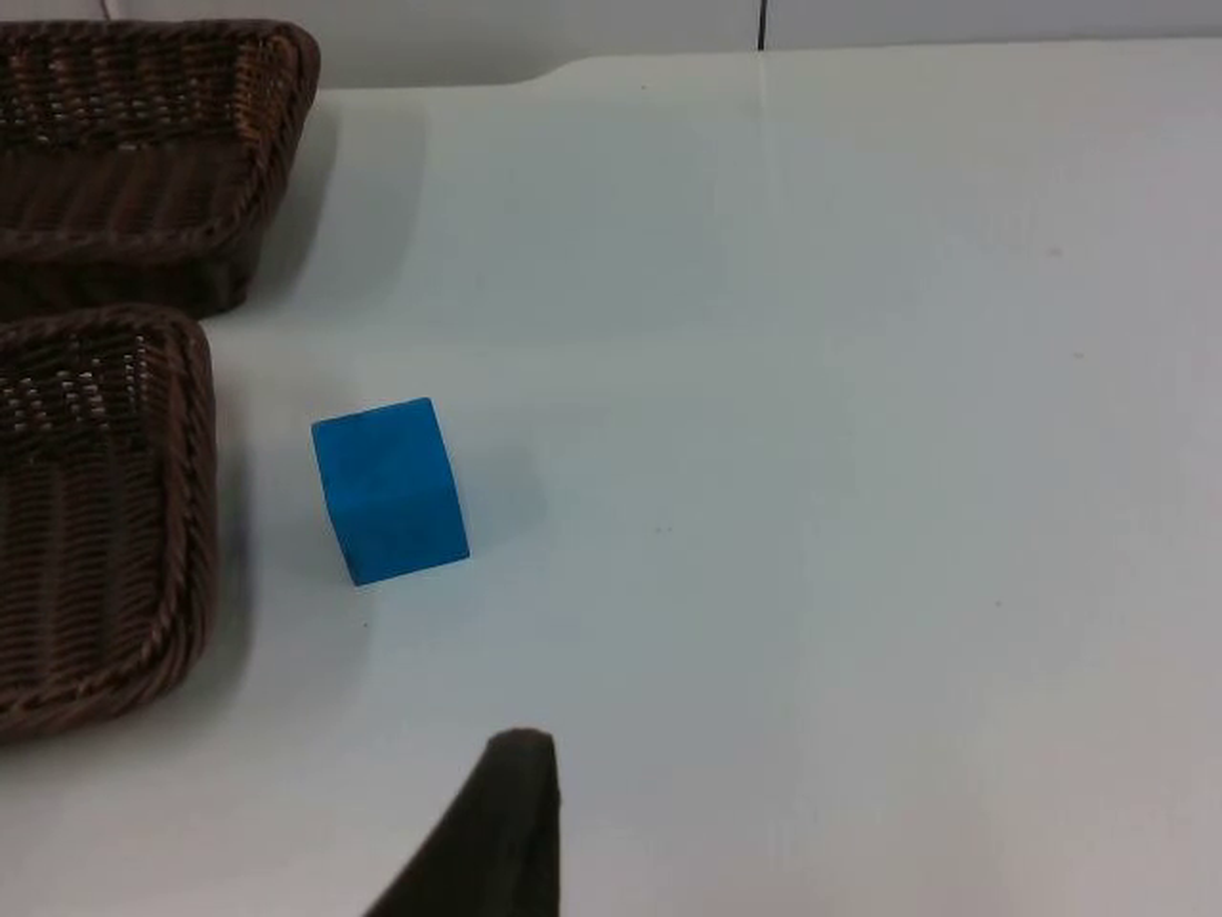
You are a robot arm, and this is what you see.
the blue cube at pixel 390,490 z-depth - 442 mm
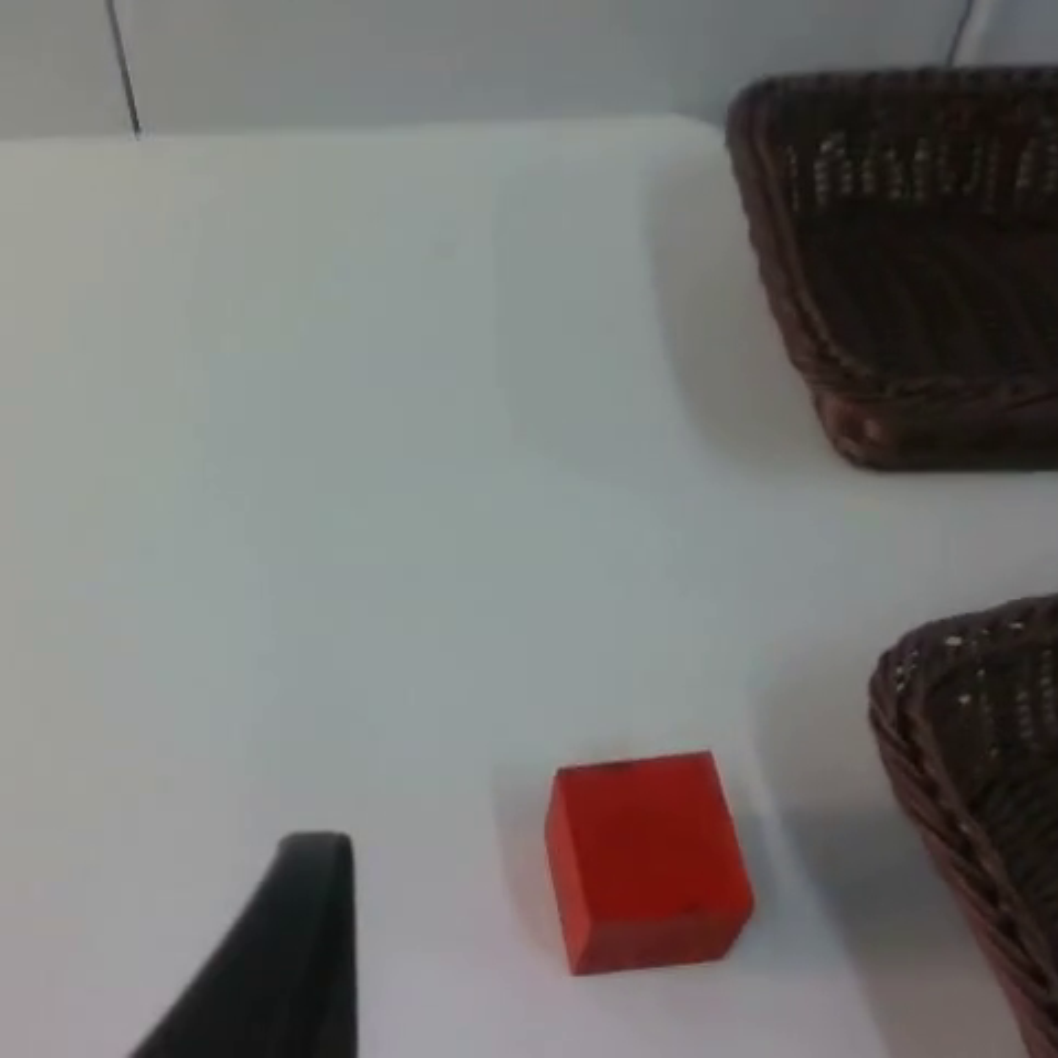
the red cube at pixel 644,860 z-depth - 391 mm
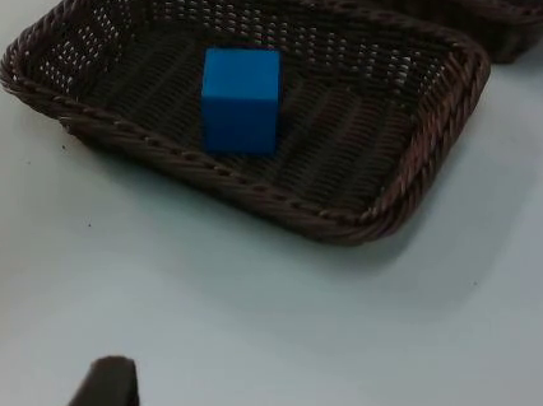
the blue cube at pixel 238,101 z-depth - 491 mm
